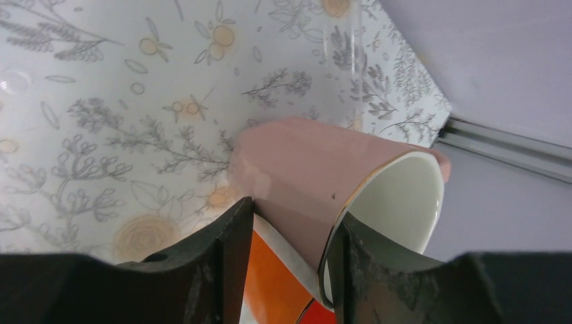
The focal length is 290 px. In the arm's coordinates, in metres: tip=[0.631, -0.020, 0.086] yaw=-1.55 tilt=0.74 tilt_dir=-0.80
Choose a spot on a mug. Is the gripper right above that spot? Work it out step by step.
Mug: pixel (316, 170)
Where the gripper would land: (238, 164)
Error right in the image ≈ 0.002 m
Error up in the image ≈ 0.024 m, after correcting for the viewing angle (in raw pixels, the point is below the landing spot)
Image right, in the arm's axes = (cos(yaw), sin(yaw)) = (cos(-1.55), sin(-1.55)) = (0.021, -1.000)
Image up, in the arm's axes = (-sin(yaw), cos(yaw)) = (1.000, 0.021)
Move = error right × image right + error up × image up = 0.002 × (0.021, -1.000) + 0.024 × (1.000, 0.021) = (0.024, -0.001) m
Goal = tip + move = (0.631, -0.020) + (0.024, -0.001) = (0.655, -0.021) m
Distance to move = √(0.024² + (-0.001)²) = 0.024 m
Lined up (within 0.02 m)? 0.024 ≥ 0.02, so no
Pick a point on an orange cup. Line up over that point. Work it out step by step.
Orange cup: pixel (280, 303)
Where the gripper would land: (238, 164)
Error right in the image ≈ -0.005 m, after correcting for the viewing angle (in raw pixels, the point is right of the landing spot)
Error up in the image ≈ -0.067 m
Image right, in the arm's axes = (cos(yaw), sin(yaw)) = (cos(-1.55), sin(-1.55)) = (0.021, -1.000)
Image up, in the arm's axes = (-sin(yaw), cos(yaw)) = (1.000, 0.021)
Move = error right × image right + error up × image up = -0.005 × (0.021, -1.000) + (-0.067) × (1.000, 0.021) = (-0.067, 0.004) m
Goal = tip + move = (0.631, -0.020) + (-0.067, 0.004) = (0.564, -0.016) m
Distance to move = √((-0.067)² + 0.004²) = 0.067 m
Lined up already (within 0.02 m)? 0.067 ≥ 0.02, so no
